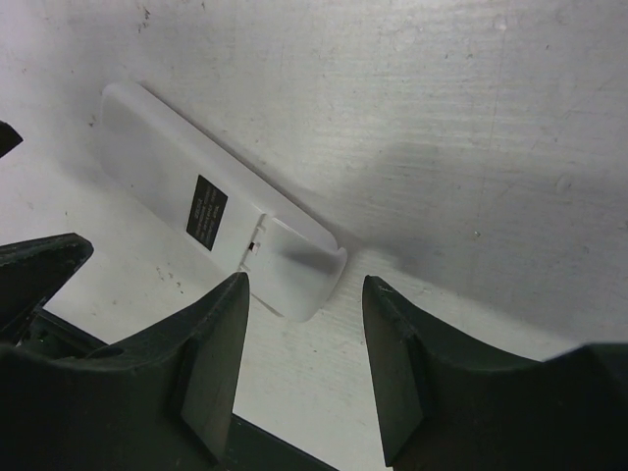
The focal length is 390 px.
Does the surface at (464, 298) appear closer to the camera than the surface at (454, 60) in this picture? No.
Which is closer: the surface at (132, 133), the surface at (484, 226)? The surface at (484, 226).
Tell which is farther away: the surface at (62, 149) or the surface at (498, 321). The surface at (62, 149).
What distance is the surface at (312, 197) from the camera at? 0.166m.
